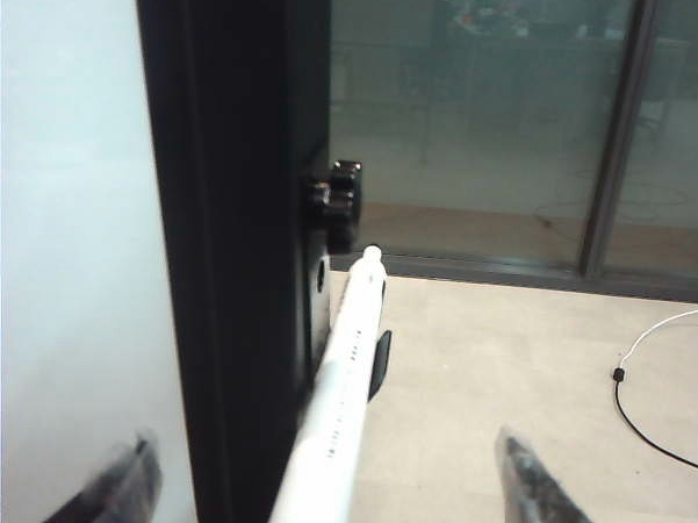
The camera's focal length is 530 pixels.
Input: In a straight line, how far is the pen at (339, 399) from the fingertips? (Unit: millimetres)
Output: ~35 mm
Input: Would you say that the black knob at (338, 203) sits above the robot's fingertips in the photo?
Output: yes
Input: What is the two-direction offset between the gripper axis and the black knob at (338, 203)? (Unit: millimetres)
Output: 1 mm to the left, then 27 mm up
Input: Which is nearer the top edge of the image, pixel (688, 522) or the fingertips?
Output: the fingertips
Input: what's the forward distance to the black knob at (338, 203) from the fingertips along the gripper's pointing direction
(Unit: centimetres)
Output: ~4 cm
